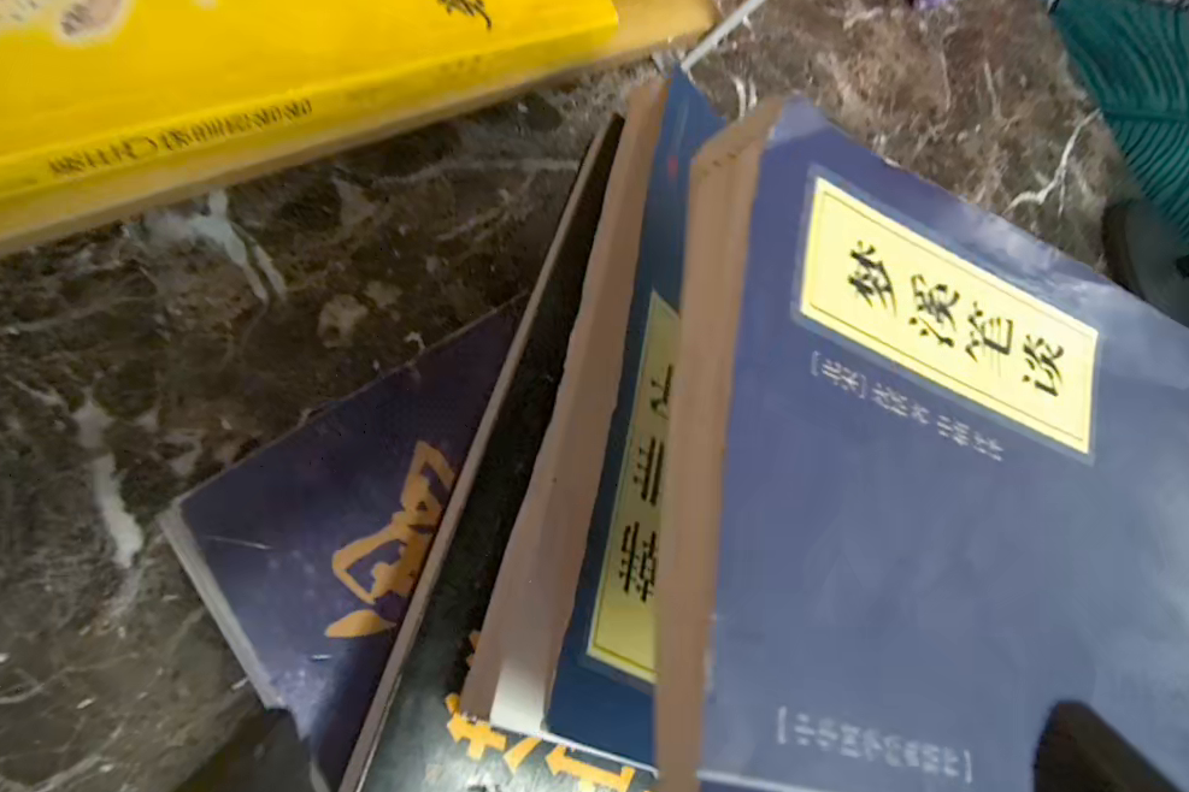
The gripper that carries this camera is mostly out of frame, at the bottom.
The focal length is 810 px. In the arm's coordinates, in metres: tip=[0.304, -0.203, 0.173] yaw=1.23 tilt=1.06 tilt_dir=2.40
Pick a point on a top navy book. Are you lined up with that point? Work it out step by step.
Top navy book: pixel (971, 537)
Where the gripper would land if it went straight down: (371, 737)
Error right in the image ≈ 0.088 m
Error up in the image ≈ 0.034 m
Image right, in the arm's axes = (cos(yaw), sin(yaw)) = (cos(1.23), sin(1.23)) = (0.334, 0.942)
Image up, in the arm's axes = (-sin(yaw), cos(yaw)) = (-0.942, 0.334)
Move = error right × image right + error up × image up = 0.088 × (0.334, 0.942) + 0.034 × (-0.942, 0.334) = (-0.003, 0.094) m
Target = tip + move = (0.304, -0.203) + (-0.003, 0.094) = (0.301, -0.109) m
Distance to move = √((-0.003)² + 0.094²) = 0.094 m
Lined up (within 0.02 m)? 0.094 ≥ 0.02, so no
